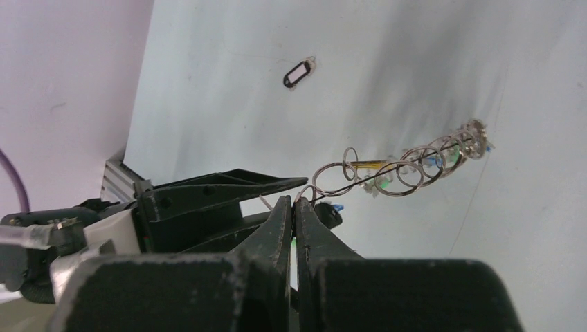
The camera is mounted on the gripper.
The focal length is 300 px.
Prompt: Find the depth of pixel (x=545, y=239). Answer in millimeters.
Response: 282 millimeters

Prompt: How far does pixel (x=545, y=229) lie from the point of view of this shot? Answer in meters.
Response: 0.282 meters

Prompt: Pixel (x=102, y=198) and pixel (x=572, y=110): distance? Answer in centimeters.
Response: 89.7 centimeters

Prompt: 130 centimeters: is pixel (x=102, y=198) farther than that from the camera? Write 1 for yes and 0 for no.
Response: 0

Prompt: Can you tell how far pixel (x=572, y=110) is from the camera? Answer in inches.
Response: 10.6 inches

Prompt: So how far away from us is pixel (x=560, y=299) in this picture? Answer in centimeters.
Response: 27.7 centimeters

